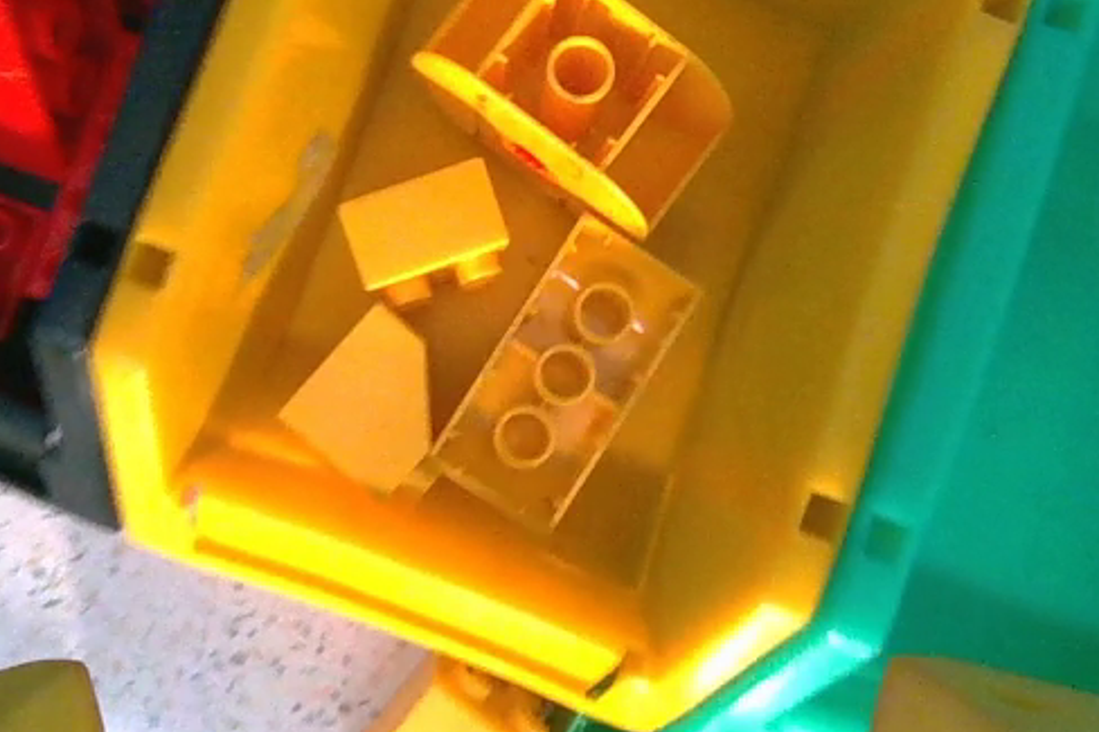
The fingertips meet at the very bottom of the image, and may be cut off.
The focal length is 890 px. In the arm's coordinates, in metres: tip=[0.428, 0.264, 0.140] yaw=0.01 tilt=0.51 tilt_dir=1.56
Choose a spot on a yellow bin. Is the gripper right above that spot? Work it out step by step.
Yellow bin: pixel (424, 584)
Going straight down, the gripper lands at: (478, 574)
Error right in the image ≈ -0.011 m
Error up in the image ≈ -0.002 m
Image right, in the arm's axes = (cos(yaw), sin(yaw)) = (cos(0.01), sin(0.01)) = (1.000, 0.010)
Image up, in the arm's axes = (-sin(yaw), cos(yaw)) = (-0.010, 1.000)
Move = error right × image right + error up × image up = -0.011 × (1.000, 0.010) + (-0.002) × (-0.010, 1.000) = (-0.011, -0.002) m
Target = tip + move = (0.428, 0.264) + (-0.011, -0.002) = (0.417, 0.262) m
Length of the move = √((-0.011)² + (-0.002)²) = 0.011 m
Lined up (within 0.02 m)? 0.011 < 0.02, so yes
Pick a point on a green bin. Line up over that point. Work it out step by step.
Green bin: pixel (1077, 393)
Going straight down, the gripper lands at: (478, 574)
Error right in the image ≈ 0.147 m
Error up in the image ≈ 0.036 m
Image right, in the arm's axes = (cos(yaw), sin(yaw)) = (cos(0.01), sin(0.01)) = (1.000, 0.010)
Image up, in the arm's axes = (-sin(yaw), cos(yaw)) = (-0.010, 1.000)
Move = error right × image right + error up × image up = 0.147 × (1.000, 0.010) + 0.036 × (-0.010, 1.000) = (0.147, 0.037) m
Target = tip + move = (0.428, 0.264) + (0.147, 0.037) = (0.575, 0.301) m
Length of the move = √(0.147² + 0.037²) = 0.152 m
Lined up before the move (within 0.02 m)? 0.152 ≥ 0.02, so no
